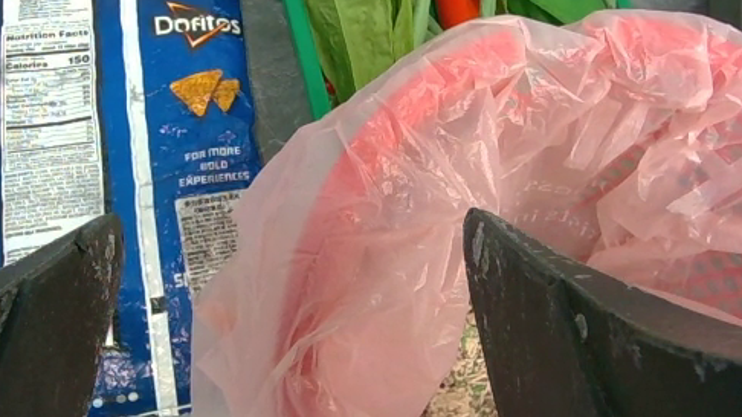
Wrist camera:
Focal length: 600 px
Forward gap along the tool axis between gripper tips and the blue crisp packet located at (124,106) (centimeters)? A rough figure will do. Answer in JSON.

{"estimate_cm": 19}

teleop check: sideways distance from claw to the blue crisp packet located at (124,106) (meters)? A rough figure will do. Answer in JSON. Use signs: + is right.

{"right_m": -0.11}

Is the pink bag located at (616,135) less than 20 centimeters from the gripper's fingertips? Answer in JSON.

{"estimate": true}

